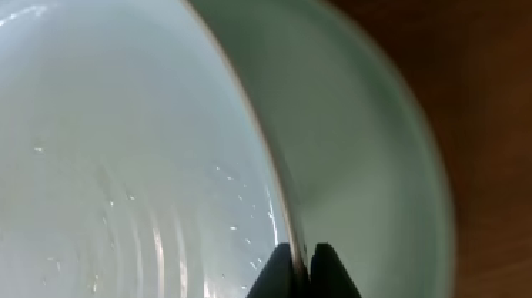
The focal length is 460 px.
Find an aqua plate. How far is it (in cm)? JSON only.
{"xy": [351, 154], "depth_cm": 16.4}
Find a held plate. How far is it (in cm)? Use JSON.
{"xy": [66, 168], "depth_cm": 12.8}
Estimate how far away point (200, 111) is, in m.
0.114
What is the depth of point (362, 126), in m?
0.163
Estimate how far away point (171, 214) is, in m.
0.116
